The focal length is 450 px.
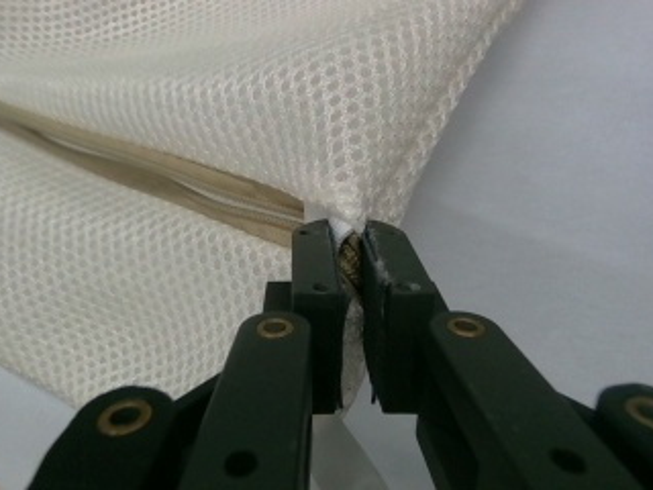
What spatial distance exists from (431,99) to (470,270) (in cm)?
6.2

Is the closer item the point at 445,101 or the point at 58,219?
the point at 445,101

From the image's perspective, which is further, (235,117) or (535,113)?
(535,113)

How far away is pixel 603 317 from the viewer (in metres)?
0.140

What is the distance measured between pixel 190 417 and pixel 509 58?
0.571 ft

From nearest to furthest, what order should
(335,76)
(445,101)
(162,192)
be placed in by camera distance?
(335,76), (445,101), (162,192)

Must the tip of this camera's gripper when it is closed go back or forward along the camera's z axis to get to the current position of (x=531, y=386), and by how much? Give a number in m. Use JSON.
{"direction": "back", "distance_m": 0.055}

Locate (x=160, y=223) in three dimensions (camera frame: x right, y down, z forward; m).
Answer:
(-0.053, -0.007, 0.140)

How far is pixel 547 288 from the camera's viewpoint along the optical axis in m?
0.146

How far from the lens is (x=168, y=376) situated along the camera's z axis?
0.436 feet

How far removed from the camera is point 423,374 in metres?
0.077

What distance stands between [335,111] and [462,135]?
83mm

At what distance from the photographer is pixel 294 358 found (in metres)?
0.064

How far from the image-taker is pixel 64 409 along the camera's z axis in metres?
0.161

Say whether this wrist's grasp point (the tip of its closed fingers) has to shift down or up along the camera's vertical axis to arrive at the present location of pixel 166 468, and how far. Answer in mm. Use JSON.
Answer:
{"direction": "down", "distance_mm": 21}

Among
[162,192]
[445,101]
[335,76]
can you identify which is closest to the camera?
[335,76]

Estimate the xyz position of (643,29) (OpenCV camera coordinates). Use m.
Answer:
(0.120, -0.081, 0.168)

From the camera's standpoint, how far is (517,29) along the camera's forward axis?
0.178m

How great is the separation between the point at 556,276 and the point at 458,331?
0.095 m

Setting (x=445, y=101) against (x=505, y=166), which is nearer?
(x=445, y=101)

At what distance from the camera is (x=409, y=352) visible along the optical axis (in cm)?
7.7

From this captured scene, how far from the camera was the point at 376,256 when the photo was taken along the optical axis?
89mm

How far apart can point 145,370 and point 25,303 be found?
0.054 meters

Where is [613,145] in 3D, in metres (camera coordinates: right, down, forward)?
(0.101, -0.035, 0.156)

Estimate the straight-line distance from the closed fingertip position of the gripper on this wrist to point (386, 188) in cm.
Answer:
2.3

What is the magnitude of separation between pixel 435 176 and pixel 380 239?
0.266ft

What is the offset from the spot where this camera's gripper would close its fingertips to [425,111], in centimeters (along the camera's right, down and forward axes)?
(1.9, -4.2, 0.6)
